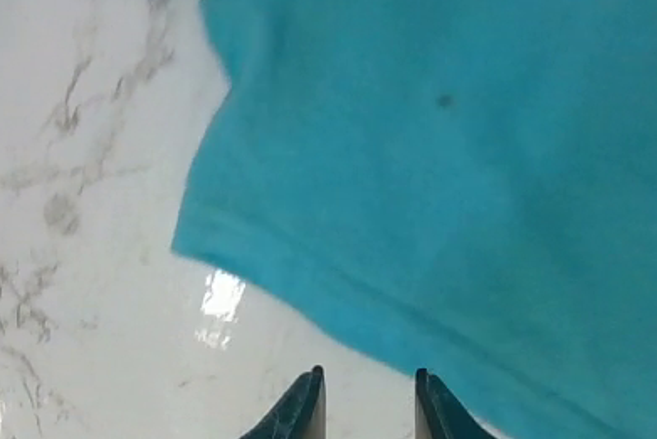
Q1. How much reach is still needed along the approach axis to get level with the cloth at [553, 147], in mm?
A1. 65 mm more.

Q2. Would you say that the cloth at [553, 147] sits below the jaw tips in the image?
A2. No.

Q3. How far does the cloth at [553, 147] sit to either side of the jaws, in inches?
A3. Best guess: 2 in right.

